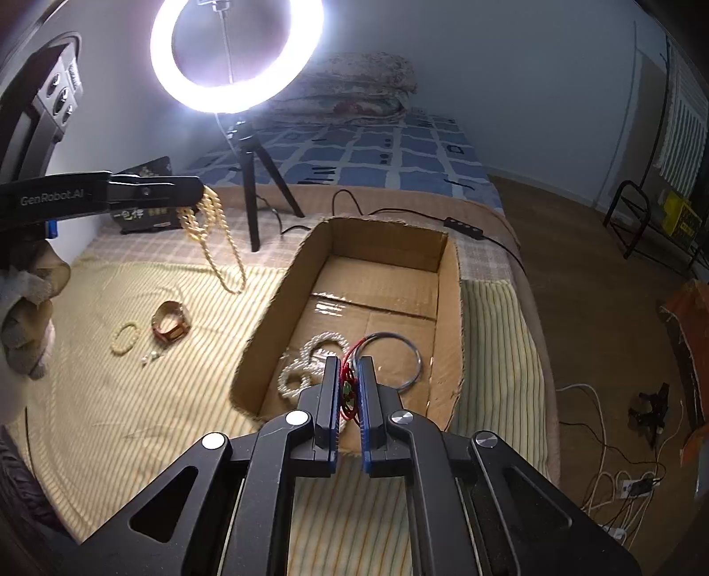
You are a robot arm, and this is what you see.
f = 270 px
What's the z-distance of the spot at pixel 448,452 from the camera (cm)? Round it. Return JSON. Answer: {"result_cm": 7}
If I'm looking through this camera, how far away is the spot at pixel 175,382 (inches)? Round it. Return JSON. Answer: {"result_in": 10}
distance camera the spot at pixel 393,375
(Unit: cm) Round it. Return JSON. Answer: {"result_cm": 26}
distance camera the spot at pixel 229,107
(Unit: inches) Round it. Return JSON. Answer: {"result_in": 11}
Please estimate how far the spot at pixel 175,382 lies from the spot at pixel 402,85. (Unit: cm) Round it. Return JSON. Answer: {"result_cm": 109}
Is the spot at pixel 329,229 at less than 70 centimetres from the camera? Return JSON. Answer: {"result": true}
